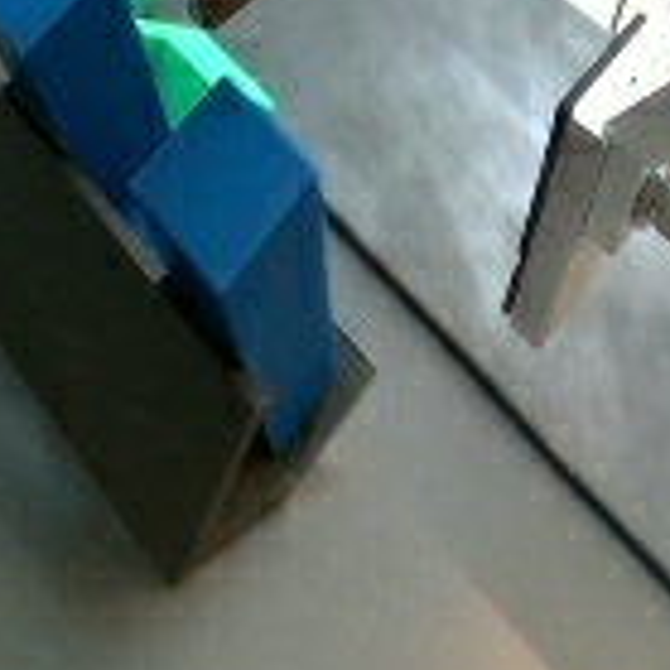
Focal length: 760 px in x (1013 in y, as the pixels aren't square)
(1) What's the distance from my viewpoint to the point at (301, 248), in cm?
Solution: 17.7
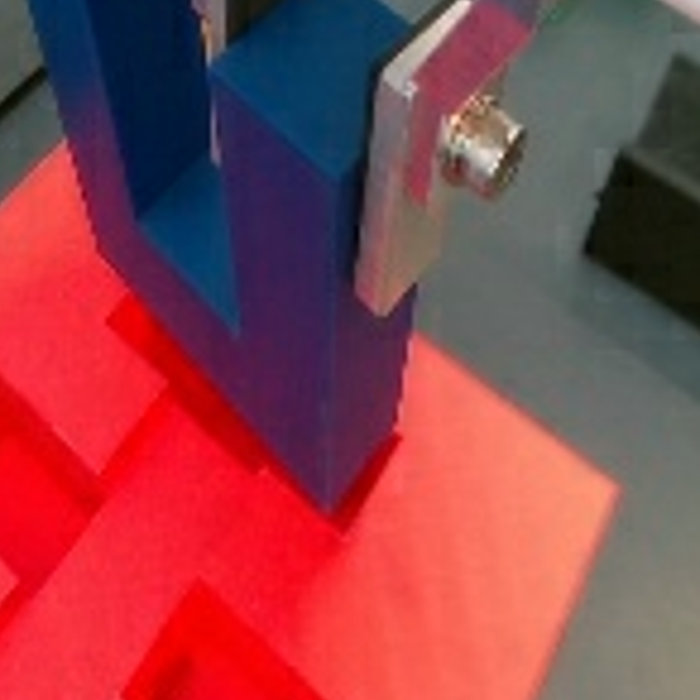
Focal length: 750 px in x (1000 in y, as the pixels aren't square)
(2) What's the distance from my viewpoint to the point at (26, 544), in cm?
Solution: 25.4
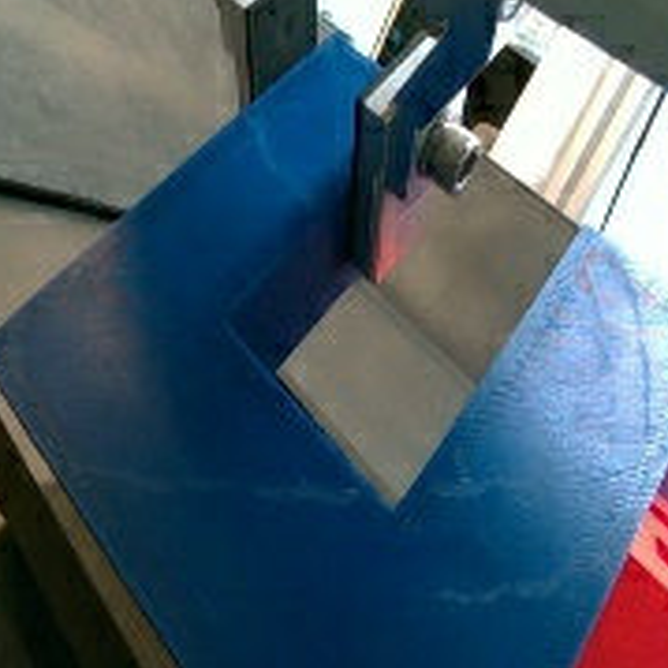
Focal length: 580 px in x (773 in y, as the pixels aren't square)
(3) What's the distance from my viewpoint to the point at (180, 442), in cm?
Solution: 9.8
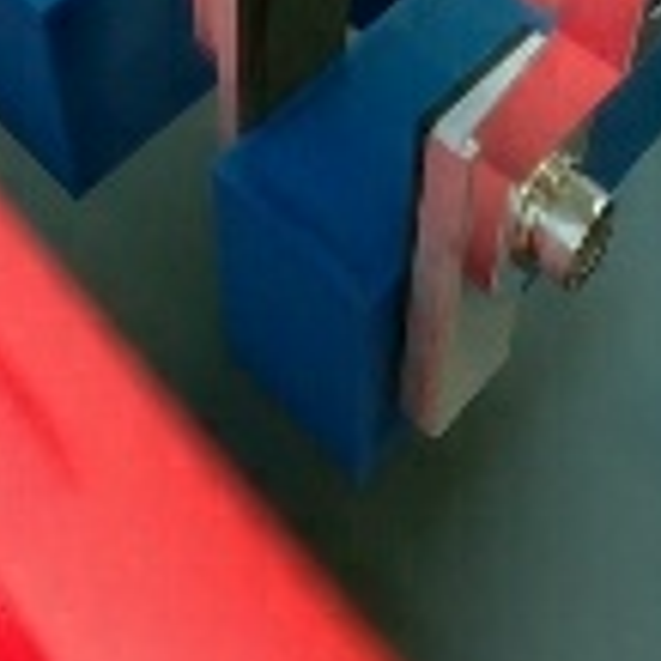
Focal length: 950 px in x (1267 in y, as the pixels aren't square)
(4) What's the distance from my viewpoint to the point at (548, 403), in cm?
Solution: 20.9
